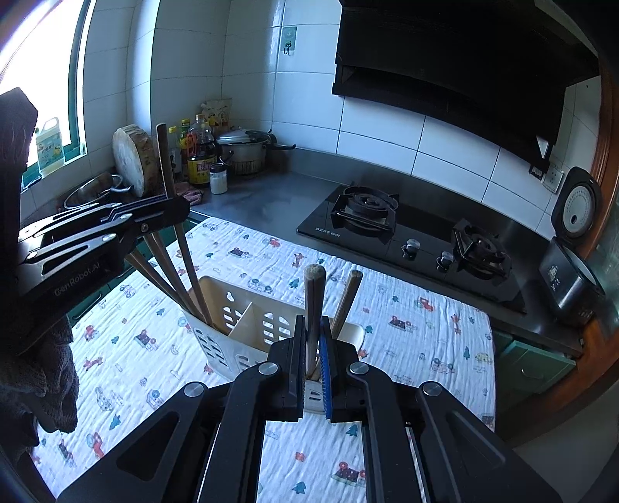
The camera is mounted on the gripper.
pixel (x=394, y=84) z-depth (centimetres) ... 63.8
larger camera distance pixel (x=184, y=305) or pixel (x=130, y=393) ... pixel (x=130, y=393)
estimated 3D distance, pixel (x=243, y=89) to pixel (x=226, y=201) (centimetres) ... 64.7
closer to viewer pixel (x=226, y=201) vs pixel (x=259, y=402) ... pixel (x=259, y=402)
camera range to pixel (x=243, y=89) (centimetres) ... 90.1
